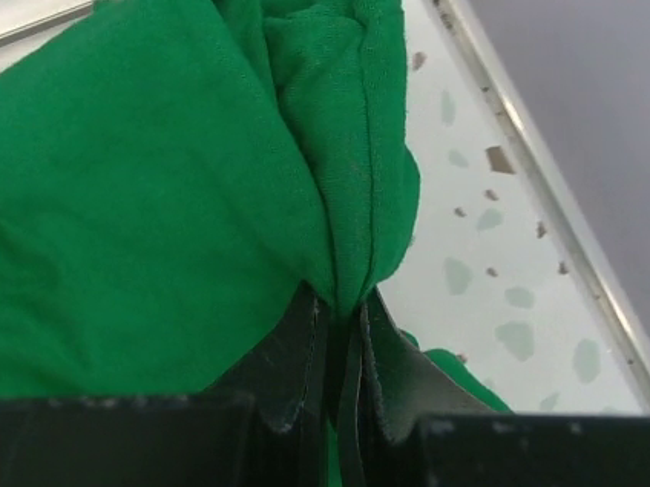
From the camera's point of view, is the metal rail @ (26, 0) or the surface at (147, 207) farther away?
the metal rail @ (26, 0)
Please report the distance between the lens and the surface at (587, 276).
~298 millimeters
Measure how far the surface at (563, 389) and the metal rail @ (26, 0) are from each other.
~266 millimeters
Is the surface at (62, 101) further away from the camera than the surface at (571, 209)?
nope
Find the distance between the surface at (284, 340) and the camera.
~104 millimeters
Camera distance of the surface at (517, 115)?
~292 millimeters
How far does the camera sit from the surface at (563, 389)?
~264 millimeters
